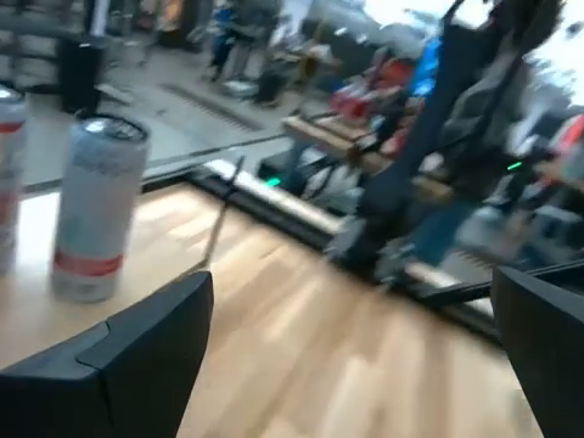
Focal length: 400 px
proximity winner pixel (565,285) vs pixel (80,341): Pixel (80,341).
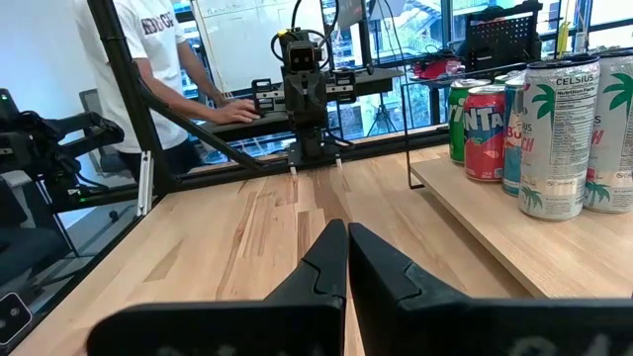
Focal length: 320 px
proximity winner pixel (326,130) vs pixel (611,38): Pixel (326,130).
